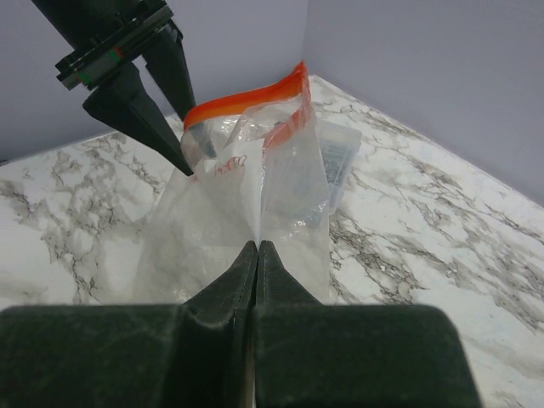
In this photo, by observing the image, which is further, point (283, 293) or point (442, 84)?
point (442, 84)

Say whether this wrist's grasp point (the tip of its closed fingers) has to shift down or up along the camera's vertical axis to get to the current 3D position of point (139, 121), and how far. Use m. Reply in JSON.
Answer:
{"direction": "up", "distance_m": 0.075}

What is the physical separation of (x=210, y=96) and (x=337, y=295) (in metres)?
0.525

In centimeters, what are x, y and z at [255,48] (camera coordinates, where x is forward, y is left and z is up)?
(72.6, 4.1, 34.3)

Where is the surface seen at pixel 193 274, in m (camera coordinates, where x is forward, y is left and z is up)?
(0.395, 0.096, -0.081)

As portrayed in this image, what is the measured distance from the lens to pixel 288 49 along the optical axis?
78.8 cm

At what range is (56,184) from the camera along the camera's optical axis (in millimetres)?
482

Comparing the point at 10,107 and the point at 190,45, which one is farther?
the point at 190,45

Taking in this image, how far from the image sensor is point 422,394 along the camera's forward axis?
0.029m

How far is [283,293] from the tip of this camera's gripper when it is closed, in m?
0.062

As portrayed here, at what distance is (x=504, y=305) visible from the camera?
39.5cm

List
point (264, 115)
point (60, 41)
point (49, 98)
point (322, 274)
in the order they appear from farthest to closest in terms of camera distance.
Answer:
point (49, 98), point (60, 41), point (322, 274), point (264, 115)

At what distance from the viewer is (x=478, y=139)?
1.890ft

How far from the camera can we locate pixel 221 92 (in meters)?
0.737

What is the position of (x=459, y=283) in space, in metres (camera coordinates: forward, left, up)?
(0.412, -0.230, -0.097)

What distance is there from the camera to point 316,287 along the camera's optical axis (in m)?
0.392

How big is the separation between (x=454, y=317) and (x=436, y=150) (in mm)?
342

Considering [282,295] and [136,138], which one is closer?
[282,295]

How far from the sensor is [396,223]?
477 mm

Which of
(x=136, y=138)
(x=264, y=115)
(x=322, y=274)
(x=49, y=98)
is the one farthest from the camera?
(x=49, y=98)

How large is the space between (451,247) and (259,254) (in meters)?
0.412

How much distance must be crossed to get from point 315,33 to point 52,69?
54.1 cm

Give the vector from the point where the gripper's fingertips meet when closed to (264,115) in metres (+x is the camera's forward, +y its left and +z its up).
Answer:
(0.016, -0.001, 0.064)

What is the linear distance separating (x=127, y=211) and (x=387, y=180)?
398mm

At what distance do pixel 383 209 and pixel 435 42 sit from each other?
0.316m

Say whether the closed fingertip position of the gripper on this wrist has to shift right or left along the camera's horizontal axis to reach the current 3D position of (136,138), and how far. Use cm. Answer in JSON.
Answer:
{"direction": "left", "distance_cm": 8.6}

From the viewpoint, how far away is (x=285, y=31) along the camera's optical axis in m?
0.750
